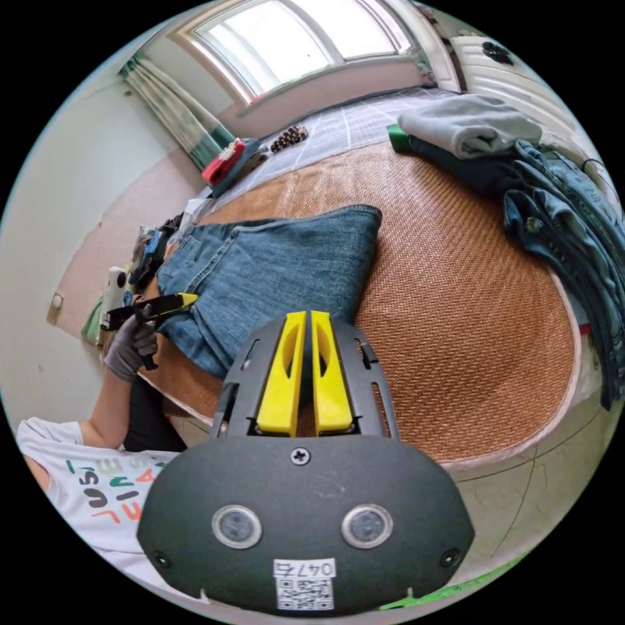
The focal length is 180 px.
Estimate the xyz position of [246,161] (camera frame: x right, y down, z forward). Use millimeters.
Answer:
(-380, -894, 758)

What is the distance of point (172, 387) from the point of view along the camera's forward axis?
0.353m

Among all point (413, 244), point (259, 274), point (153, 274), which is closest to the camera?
point (413, 244)

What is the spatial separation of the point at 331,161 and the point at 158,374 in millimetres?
845

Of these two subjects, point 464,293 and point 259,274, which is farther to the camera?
point 259,274

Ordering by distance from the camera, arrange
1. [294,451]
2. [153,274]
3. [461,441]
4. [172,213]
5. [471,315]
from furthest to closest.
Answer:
1. [172,213]
2. [153,274]
3. [471,315]
4. [461,441]
5. [294,451]

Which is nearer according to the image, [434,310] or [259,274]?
[434,310]

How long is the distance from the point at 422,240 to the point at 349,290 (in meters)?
0.141

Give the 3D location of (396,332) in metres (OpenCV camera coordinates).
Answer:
(0.096, 0.012, 0.203)

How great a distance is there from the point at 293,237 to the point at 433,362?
0.290 metres

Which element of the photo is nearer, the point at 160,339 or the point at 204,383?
the point at 204,383

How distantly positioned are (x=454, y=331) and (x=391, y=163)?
44.0cm

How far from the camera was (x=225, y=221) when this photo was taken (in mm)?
595

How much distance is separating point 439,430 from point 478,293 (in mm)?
165

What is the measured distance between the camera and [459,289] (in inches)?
7.22

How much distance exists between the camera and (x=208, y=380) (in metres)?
0.301

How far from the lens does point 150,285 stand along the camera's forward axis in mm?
820

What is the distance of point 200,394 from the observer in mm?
304

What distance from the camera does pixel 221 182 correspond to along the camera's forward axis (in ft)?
2.505

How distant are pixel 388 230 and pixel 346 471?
0.314 metres

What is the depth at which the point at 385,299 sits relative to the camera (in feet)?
0.738

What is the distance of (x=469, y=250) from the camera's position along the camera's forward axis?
190 mm

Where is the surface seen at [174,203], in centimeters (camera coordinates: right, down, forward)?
(-153.1, -129.6, 142.2)
